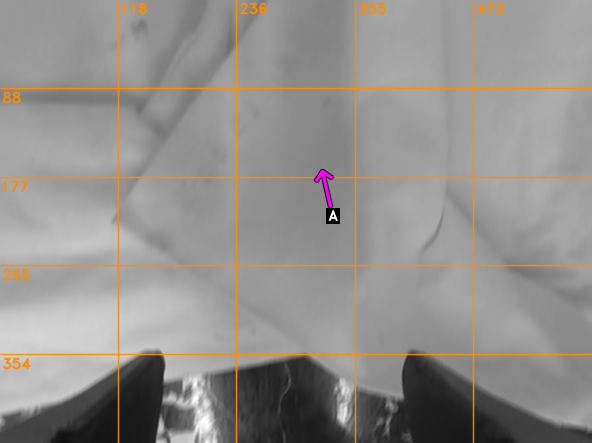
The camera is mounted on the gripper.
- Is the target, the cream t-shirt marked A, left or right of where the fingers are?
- right
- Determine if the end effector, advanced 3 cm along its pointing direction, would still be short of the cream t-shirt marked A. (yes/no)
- yes
